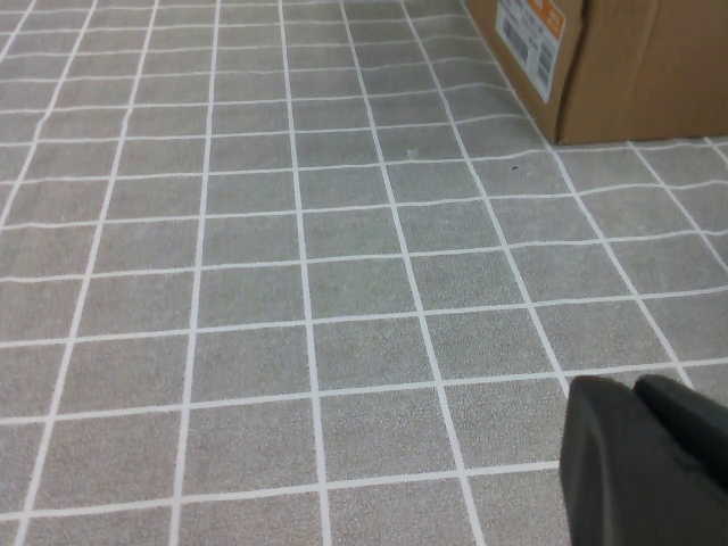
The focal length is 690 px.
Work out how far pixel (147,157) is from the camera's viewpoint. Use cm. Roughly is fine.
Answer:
approx. 38 centimeters
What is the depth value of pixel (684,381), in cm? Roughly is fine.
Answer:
approx. 27 centimeters
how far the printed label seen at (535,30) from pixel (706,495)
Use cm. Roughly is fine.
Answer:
approx. 37 centimeters
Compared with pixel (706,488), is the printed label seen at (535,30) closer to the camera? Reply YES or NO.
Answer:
NO
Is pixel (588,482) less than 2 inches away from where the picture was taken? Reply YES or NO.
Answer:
NO
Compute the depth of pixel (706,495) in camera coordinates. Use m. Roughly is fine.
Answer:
approx. 0.08 meters
